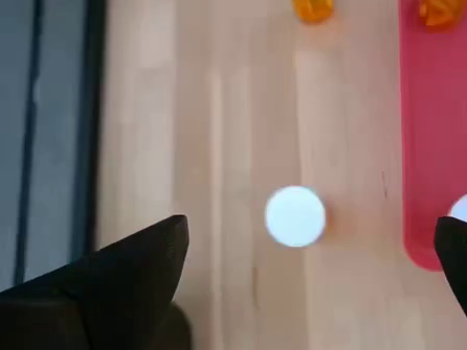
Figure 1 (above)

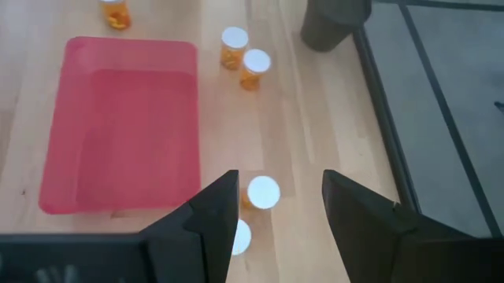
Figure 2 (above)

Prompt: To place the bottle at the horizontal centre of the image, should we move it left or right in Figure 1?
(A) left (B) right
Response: A

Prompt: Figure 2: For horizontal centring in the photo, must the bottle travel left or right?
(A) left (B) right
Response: B

